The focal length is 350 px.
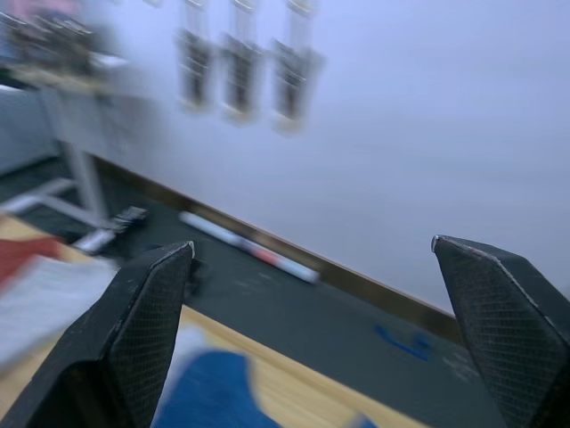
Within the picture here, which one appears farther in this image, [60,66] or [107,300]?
[60,66]

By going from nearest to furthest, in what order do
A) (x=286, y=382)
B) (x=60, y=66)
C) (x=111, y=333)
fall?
(x=111, y=333)
(x=286, y=382)
(x=60, y=66)

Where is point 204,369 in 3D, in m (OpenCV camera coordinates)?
(-0.065, 0.128, 0.280)

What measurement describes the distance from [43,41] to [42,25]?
4.1 centimetres

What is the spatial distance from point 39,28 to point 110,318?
120.5cm

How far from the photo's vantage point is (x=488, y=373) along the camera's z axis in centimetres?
7.6

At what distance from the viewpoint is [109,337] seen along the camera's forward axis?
6.0 centimetres

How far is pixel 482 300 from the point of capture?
0.079 meters

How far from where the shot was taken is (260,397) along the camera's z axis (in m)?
0.266

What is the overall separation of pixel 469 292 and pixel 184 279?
0.075m

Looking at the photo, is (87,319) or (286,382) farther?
(286,382)

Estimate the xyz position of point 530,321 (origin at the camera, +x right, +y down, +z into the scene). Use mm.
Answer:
(46, 20, 64)

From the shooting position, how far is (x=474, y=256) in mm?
84

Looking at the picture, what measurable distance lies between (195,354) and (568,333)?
281 millimetres

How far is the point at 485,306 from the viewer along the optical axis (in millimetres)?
78

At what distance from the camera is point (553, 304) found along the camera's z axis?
0.208 ft

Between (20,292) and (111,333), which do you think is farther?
(20,292)

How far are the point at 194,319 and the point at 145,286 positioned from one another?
0.267 m

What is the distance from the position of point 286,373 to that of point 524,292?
25.1 cm

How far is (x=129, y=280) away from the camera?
0.073m

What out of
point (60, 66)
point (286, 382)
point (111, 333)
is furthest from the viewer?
point (60, 66)

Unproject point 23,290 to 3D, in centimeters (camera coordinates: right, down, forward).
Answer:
(-25.5, 7.7, 33.5)

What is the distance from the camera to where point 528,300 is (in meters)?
0.065
